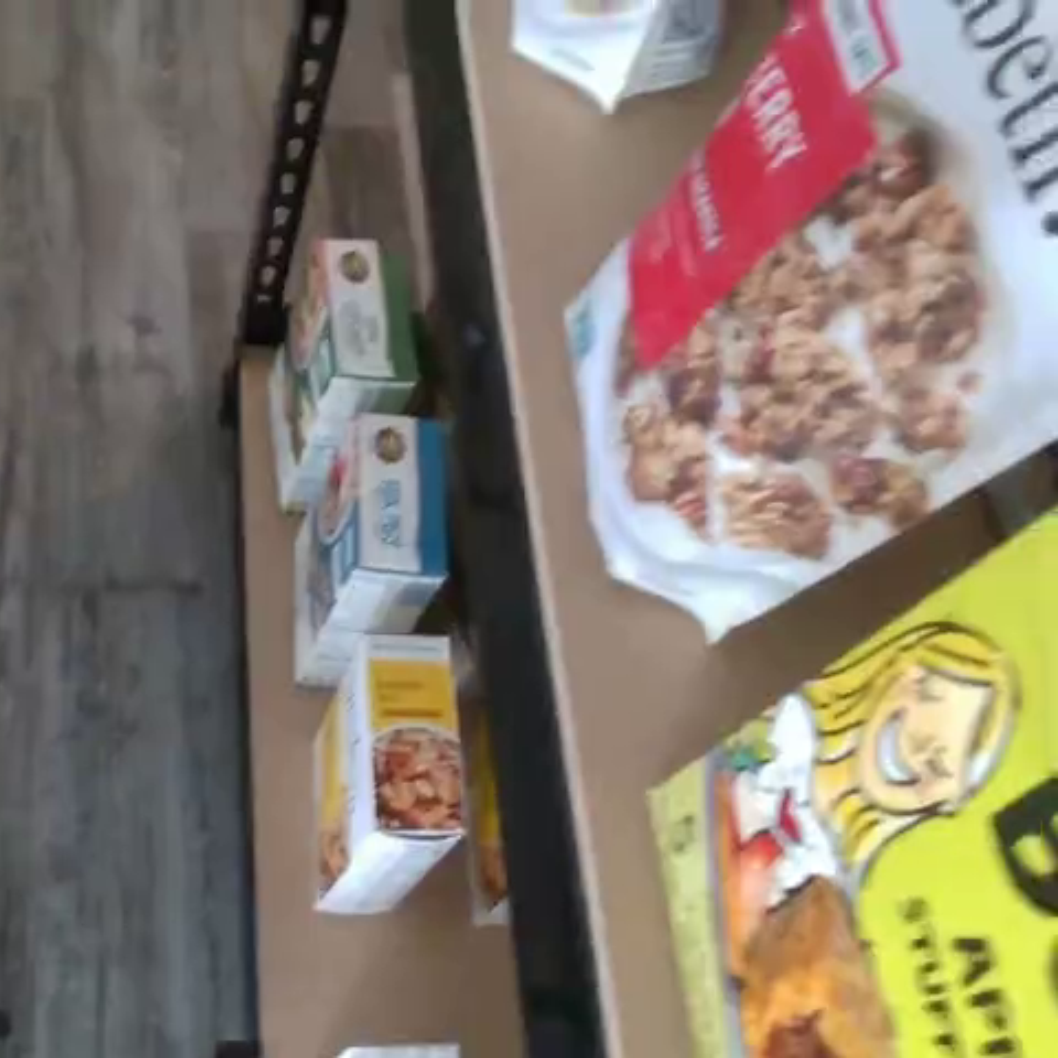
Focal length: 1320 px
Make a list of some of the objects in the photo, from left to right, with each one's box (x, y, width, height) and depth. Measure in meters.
1. white carton: [269, 240, 150, 269], 0.949 m
2. white carton: [295, 414, 152, 274], 0.884 m
3. white and yellow box: [313, 635, 150, 280], 0.812 m
4. white granola bag: [566, 0, 492, 639], 0.295 m
5. yellow snack bag: [650, 516, 408, 542], 0.254 m

